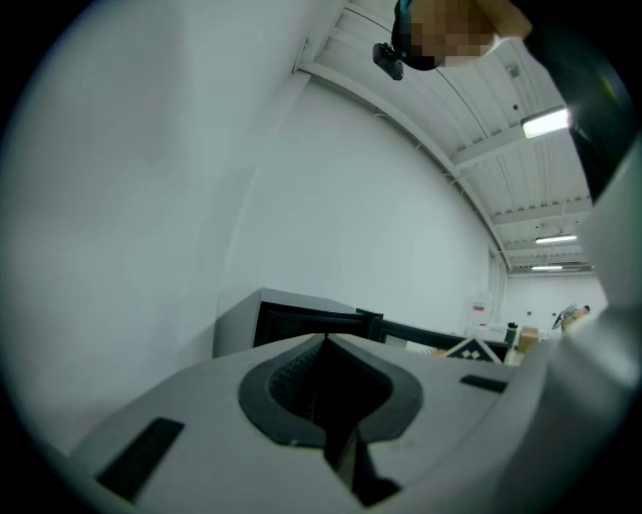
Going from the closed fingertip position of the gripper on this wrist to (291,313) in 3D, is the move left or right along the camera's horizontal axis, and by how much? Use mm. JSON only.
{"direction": "left", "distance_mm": 92}

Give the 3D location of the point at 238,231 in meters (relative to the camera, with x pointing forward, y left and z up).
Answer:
(0.642, 0.387, 0.115)

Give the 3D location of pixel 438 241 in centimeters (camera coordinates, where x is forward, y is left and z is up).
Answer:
(131.2, -118.4, 15.1)

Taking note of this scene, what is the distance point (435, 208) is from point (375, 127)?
1.009 metres

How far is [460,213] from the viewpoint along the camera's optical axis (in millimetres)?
1632

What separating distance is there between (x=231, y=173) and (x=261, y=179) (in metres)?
0.154

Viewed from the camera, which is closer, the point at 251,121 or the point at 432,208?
the point at 251,121

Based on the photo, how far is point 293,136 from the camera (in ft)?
2.604

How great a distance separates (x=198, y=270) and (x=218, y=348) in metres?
0.366

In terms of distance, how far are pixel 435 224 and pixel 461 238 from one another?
2.499 ft

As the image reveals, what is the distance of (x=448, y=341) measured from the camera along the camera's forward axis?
291 mm

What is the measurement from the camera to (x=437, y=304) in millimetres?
1257

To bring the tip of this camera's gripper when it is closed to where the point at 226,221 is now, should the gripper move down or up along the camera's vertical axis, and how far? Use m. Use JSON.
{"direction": "up", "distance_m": 0.210}

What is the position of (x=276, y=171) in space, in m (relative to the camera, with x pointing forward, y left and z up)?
(0.738, 0.248, 0.462)

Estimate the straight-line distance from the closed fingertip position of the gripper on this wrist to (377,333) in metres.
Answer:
0.406

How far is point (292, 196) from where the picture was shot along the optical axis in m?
0.765

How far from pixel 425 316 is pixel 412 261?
55.5 centimetres

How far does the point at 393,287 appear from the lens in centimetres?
101.2

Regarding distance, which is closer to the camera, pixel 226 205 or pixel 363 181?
pixel 226 205

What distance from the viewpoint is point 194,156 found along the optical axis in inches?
18.32

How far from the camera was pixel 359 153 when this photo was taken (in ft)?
3.241

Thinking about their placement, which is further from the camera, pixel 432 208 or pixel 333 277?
pixel 432 208

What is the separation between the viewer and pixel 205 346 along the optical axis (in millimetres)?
507

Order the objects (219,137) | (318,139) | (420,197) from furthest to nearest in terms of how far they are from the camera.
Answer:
(420,197), (318,139), (219,137)

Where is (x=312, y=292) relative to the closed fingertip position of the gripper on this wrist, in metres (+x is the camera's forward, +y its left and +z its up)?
(0.661, 0.058, -0.136)

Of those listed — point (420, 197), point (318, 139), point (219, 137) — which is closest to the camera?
point (219, 137)

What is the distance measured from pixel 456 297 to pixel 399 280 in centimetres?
118.0
